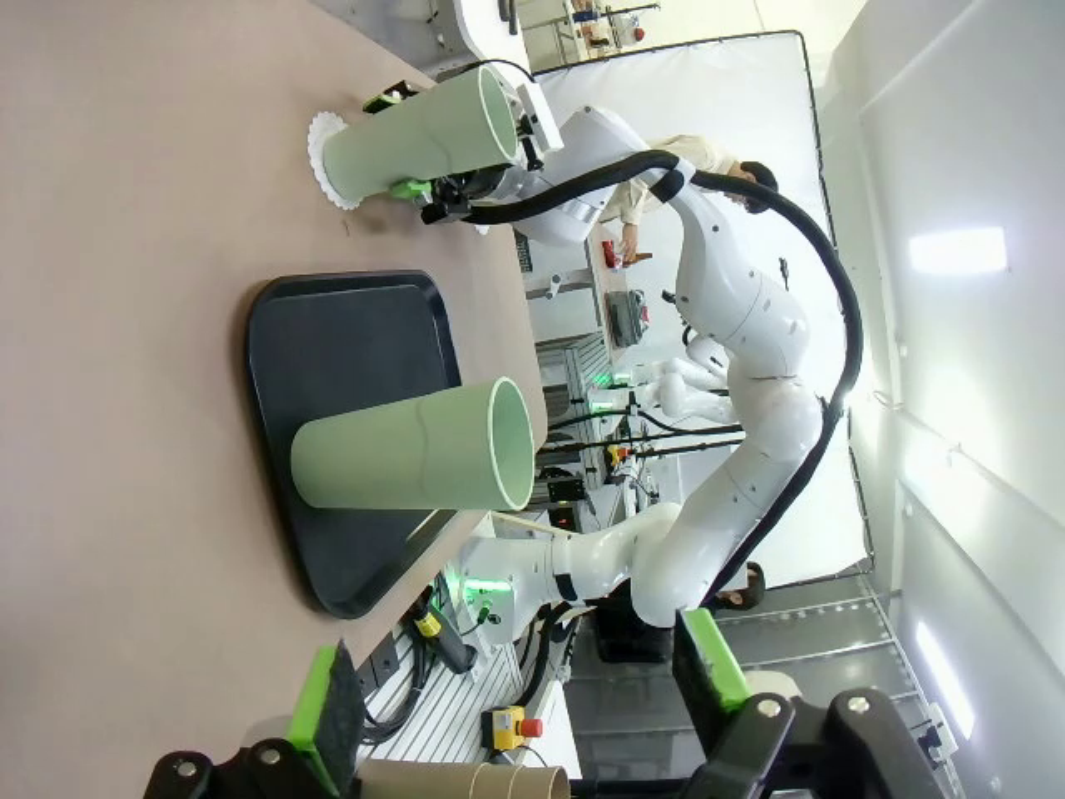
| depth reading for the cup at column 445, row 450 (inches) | 14 |
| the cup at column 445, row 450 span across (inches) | 3 |
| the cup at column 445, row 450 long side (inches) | 7 |
